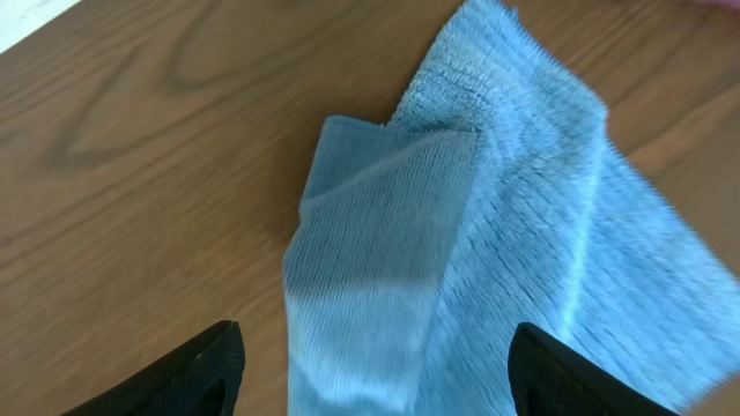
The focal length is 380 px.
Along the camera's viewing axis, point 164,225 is 23.4 cm out.
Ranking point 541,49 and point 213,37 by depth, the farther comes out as point 213,37.
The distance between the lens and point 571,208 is 19.6 cm.
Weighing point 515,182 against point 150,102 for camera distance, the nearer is point 515,182.
